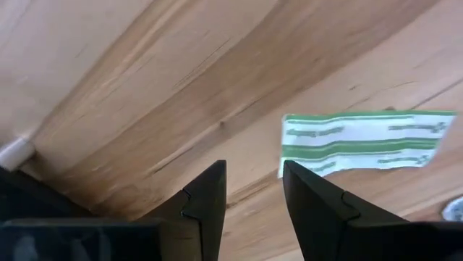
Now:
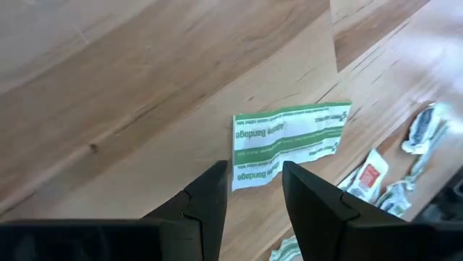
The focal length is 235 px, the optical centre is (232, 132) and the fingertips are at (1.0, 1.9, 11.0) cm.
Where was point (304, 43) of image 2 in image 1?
[419, 32]
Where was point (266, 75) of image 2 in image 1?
[368, 66]
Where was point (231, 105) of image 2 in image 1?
[327, 95]
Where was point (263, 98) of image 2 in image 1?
[366, 88]
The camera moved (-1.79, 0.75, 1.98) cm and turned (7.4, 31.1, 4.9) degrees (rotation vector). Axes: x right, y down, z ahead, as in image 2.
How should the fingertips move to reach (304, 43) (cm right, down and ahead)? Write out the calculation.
Match in image 1: (419, 32)
Lens distortion: small
With the camera's turn undone = (419, 32) rotated by (-7.4, -31.1, -4.9) degrees = (254, 76)
Shift in x = 254 - 304 = -50 px
Pixels from centre = 254 - 232 = 22 px
Depth = (focal length * move right - pixels from centre * move ahead) / shift = (235 * (-1.79) - 22 * 1.98) / (-50) = (-420.65 - 43.56) / (-50) = -464.21 / (-50) = 9.3 cm
Right of the camera = (x - centre x) * depth / focal length = (304 - 232) * 9.3 / 235 = 2.8 cm
Down from the camera = (y - centre y) * depth / focal length = (43 - 132) * 9.3 / 235 = -3.5 cm
From the fingertips = (right, down, depth) - fingertips = (2.8, -3.5, 9.3) - (1.0, 1.9, 11.0) = (1.8, -5.4, -1.7) cm
Between the fingers? no
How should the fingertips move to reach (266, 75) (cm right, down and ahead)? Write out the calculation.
Match in image 1: (368, 66)
Lens distortion: small
With the camera's turn undone = (368, 66) rotated by (-7.4, -31.1, -4.9) degrees = (222, 100)
Shift in x = 222 - 266 = -44 px
Pixels from centre = 222 - 232 = -10 px
Depth = (focal length * move right - pixels from centre * move ahead) / shift = (235 * (-1.79) - (-10) * 1.98) / (-44) = (-420.65 - (-19.8)) / (-44) = -400.85 / (-44) = 9.1 cm
Right of the camera = (x - centre x) * depth / focal length = (266 - 232) * 9.1 / 235 = 1.3 cm
Down from the camera = (y - centre y) * depth / focal length = (75 - 132) * 9.1 / 235 = -2.2 cm
From the fingertips = (right, down, depth) - fingertips = (1.3, -2.2, 9.1) - (1.0, 1.9, 11.0) = (0.3, -4.1, -1.9) cm
Between the fingers? no
